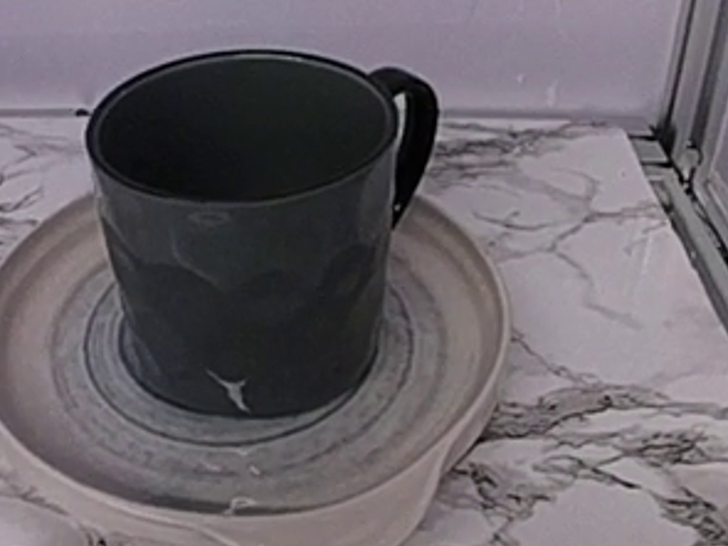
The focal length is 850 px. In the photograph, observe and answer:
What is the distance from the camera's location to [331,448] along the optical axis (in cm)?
26.0

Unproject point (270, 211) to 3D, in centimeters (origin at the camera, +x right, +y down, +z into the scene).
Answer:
(-2.3, -1.5, 20.9)

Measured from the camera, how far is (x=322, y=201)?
21.5cm

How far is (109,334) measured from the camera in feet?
0.969

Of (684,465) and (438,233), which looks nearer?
(684,465)

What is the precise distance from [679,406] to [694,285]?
0.073 meters

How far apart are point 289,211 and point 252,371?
6.1cm

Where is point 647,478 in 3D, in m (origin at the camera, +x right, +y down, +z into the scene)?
(0.091, 0.068, 0.262)

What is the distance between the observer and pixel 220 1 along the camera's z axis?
441mm

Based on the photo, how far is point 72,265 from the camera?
32.2cm

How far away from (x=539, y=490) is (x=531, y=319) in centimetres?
8.2

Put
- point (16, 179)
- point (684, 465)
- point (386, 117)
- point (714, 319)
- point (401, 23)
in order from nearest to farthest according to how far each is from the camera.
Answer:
point (386, 117) < point (684, 465) < point (714, 319) < point (16, 179) < point (401, 23)

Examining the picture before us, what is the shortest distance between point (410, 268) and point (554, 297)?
59mm

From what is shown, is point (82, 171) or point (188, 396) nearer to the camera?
point (188, 396)

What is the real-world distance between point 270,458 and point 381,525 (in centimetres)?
4.4

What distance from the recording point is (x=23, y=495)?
251 millimetres

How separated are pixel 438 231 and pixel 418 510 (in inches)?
5.08

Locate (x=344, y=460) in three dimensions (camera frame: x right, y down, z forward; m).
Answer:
(-0.006, 0.057, 0.255)

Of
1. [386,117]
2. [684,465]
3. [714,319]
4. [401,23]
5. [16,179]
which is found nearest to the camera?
[386,117]

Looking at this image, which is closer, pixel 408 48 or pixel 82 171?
pixel 82 171

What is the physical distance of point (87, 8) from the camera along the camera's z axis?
440mm

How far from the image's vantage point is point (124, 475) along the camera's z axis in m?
0.247

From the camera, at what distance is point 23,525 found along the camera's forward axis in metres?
0.242
